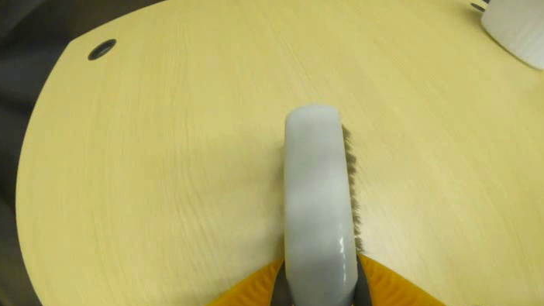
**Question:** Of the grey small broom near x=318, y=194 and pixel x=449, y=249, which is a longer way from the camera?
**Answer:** Pixel x=449, y=249

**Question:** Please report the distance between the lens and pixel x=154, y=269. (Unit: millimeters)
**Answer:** Around 195 millimeters

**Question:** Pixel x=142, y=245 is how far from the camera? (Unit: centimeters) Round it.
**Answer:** Around 21 centimeters

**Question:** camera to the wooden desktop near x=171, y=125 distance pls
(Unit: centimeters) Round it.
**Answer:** Around 27 centimeters

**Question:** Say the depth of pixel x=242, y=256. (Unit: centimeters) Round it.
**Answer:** Around 20 centimeters

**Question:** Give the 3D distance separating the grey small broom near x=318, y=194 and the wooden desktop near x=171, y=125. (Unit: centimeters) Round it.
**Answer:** Around 21 centimeters

